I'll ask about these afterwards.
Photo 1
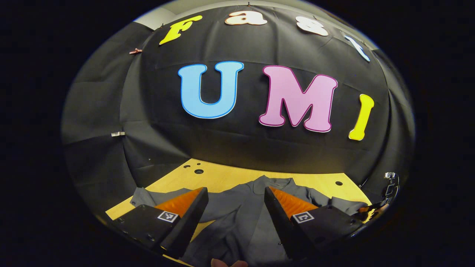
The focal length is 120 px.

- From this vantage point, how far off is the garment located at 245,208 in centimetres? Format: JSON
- {"result_cm": 35.0}
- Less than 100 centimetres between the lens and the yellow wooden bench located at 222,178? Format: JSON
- {"result": true}
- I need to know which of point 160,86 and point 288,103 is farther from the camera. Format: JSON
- {"result": "point 160,86"}
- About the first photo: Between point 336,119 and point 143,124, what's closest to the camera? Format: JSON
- {"result": "point 336,119"}
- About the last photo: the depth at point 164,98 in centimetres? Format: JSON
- {"result_cm": 55.5}
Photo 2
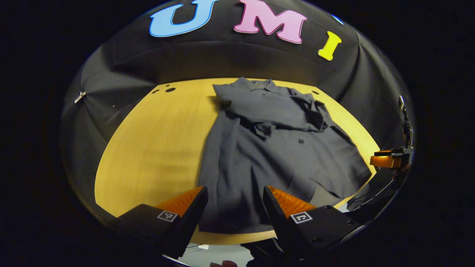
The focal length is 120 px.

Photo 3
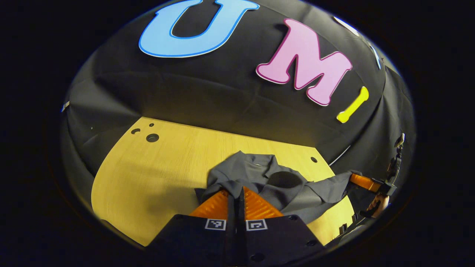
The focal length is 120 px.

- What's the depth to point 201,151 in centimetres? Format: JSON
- {"result_cm": 42.3}
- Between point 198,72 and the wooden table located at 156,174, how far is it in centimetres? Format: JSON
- {"result_cm": 36.6}
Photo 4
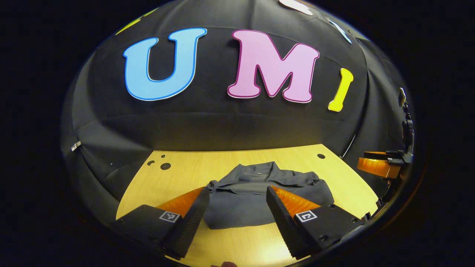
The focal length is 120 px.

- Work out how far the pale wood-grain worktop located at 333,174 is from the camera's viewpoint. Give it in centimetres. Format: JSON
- {"result_cm": 43.1}
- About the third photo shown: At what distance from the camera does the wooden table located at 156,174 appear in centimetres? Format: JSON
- {"result_cm": 27.8}
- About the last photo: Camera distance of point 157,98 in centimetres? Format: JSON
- {"result_cm": 32.9}
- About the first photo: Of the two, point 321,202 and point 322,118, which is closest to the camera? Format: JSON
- {"result": "point 321,202"}
